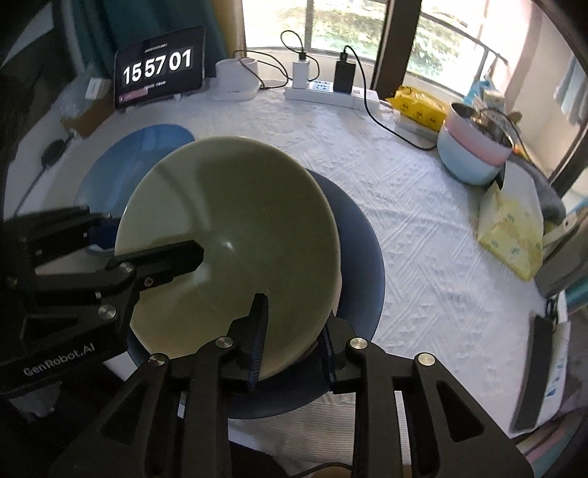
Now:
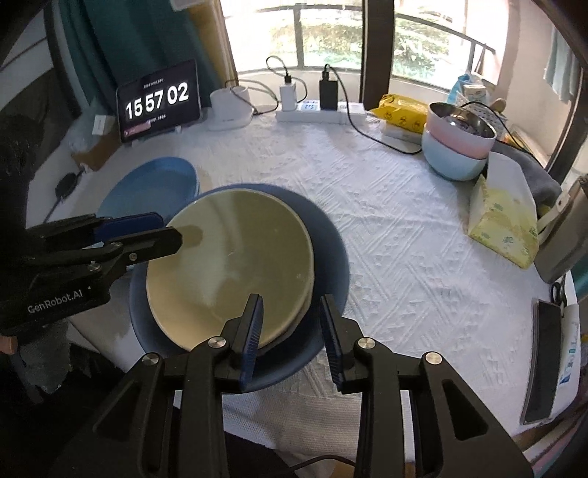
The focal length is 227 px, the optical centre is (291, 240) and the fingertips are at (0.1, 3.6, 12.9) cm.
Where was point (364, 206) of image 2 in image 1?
[378, 198]
